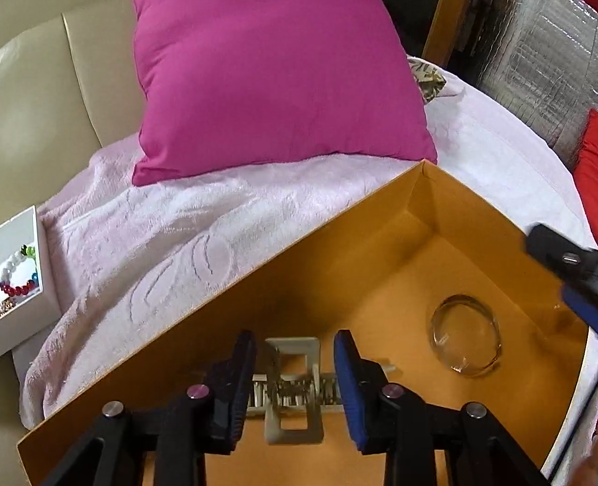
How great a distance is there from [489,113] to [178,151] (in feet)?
1.696

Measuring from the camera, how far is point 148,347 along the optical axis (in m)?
0.113

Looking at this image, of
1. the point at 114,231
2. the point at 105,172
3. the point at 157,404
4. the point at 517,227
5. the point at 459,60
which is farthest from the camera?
the point at 459,60

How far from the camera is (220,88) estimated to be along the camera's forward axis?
0.217 meters

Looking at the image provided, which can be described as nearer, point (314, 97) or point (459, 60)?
point (314, 97)

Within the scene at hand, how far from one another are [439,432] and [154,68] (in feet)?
1.046

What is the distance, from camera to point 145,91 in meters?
0.227

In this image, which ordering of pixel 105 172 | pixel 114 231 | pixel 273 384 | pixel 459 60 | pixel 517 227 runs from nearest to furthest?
pixel 273 384, pixel 517 227, pixel 114 231, pixel 105 172, pixel 459 60

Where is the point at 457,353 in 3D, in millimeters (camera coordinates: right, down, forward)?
(115, 76, 170)

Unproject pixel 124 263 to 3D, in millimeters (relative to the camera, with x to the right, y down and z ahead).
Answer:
(-136, 13, 191)

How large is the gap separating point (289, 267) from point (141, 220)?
0.158m

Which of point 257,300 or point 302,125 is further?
point 302,125

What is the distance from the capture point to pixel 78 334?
0.157 metres

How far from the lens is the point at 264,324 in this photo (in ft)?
0.580

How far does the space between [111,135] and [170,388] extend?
11.21 inches

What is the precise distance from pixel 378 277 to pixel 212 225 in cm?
14.1

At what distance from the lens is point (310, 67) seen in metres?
0.240

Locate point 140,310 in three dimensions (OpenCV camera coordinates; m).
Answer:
(-0.114, 0.047, 0.178)

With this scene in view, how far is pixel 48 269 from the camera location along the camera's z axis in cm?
18.7

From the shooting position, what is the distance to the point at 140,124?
0.282 m

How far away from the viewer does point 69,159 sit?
23.8cm

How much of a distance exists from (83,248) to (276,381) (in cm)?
22.0
